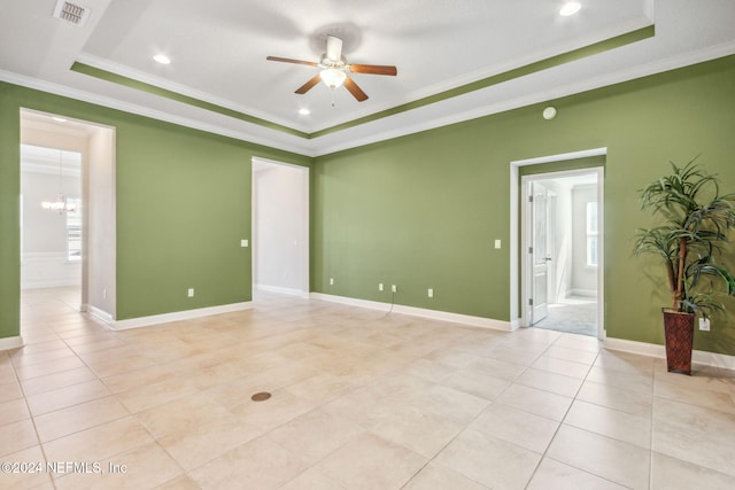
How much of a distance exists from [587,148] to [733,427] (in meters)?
2.97

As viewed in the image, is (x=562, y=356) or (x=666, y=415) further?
(x=562, y=356)

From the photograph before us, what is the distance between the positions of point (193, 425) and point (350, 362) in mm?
1550

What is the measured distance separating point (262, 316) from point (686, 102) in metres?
6.02

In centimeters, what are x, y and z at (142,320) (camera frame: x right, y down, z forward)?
(-321, 108, 477)

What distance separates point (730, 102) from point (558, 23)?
73.8 inches

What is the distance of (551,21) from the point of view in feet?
10.2

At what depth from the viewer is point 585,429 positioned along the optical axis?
2.21 metres

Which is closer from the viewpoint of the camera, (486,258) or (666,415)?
(666,415)

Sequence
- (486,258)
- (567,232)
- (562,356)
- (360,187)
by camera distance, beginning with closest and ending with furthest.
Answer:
(562,356)
(486,258)
(360,187)
(567,232)

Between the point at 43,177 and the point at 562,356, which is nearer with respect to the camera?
the point at 562,356

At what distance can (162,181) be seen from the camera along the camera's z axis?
5016 mm

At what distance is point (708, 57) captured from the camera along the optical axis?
3307 mm

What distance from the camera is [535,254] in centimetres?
505

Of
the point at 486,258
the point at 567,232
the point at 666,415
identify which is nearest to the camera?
the point at 666,415

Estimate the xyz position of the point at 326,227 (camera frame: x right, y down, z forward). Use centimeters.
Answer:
(-85, -36, 698)

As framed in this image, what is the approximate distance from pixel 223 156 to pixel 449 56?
13.0 ft

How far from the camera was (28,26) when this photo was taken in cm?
294

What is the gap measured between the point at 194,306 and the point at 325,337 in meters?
2.48

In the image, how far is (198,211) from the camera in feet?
17.8

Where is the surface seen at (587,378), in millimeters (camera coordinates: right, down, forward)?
(2013, 1219, 3053)

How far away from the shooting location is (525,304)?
190 inches

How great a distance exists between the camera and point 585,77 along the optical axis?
3.84 metres
